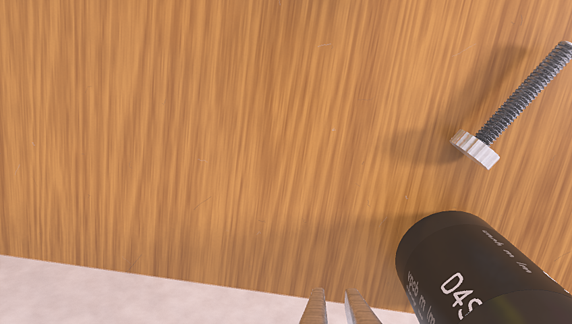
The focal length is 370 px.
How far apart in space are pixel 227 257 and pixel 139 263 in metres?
0.044

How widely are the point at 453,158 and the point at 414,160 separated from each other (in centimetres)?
1.7

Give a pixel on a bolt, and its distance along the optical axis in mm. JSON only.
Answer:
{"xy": [512, 108], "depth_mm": 147}

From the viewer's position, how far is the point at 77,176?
6.83 inches

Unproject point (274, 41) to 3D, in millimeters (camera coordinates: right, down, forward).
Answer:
(-5, -50, 155)

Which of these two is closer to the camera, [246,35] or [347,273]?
[246,35]

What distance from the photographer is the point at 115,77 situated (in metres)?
0.161

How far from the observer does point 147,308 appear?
0.648m

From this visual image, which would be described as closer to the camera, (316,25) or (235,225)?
(316,25)

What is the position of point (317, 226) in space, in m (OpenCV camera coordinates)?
(0.015, 0.030, 0.176)

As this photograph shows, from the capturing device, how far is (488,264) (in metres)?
0.127

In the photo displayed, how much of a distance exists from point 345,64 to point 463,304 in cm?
9.9

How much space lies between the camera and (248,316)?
2.179 feet

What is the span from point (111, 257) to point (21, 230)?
45 millimetres

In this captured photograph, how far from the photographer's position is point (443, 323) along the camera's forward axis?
0.401 ft

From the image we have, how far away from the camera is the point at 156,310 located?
0.647 metres

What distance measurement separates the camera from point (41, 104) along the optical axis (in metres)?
0.165
